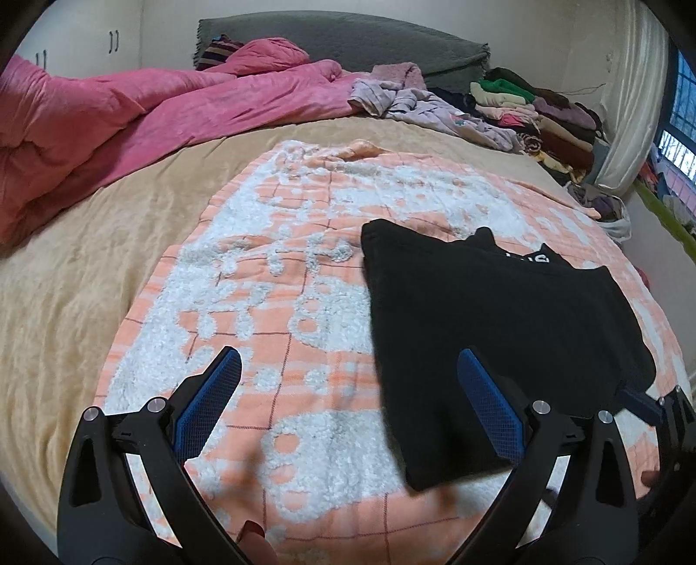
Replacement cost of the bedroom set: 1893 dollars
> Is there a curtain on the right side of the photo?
Yes, there is.
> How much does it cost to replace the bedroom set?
Replacing the bedroom set costs 1893 dollars.
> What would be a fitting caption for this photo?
A gripper reaches over a bed where clothing and blankets are spread out and piled up.
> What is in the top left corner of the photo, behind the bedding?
It is a white cabinet with dark handles.
> At what distance from the camera does the surface at 195,78 appear? No need to be exact. Answer in a sentence.
Looking through the camera, the surface at 195,78 is about 607 millimetres away.
